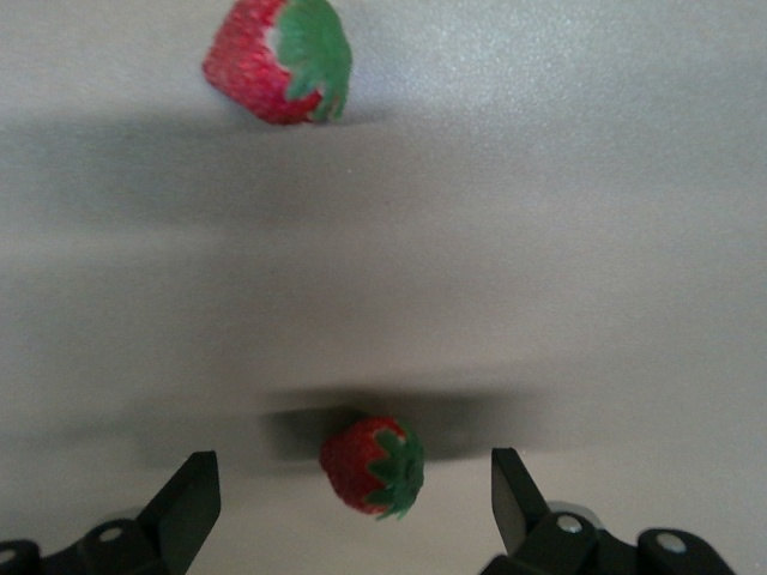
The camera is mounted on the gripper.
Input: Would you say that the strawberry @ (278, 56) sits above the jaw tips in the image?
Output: Yes
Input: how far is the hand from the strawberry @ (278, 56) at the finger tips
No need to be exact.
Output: Around 13 centimeters
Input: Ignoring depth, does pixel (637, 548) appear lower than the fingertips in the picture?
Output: Yes
